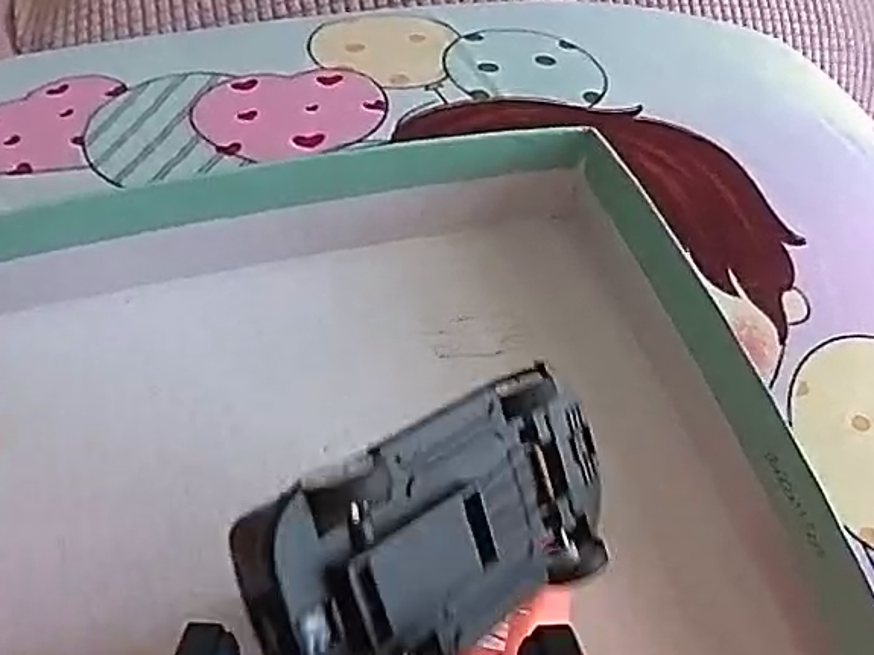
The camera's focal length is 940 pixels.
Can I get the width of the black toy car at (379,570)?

around 30 mm

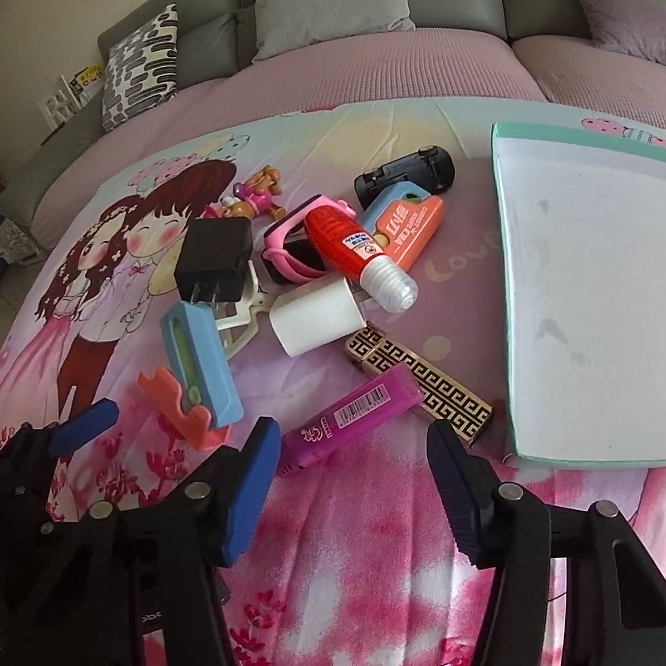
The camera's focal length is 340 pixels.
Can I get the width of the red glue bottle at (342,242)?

around 22 mm

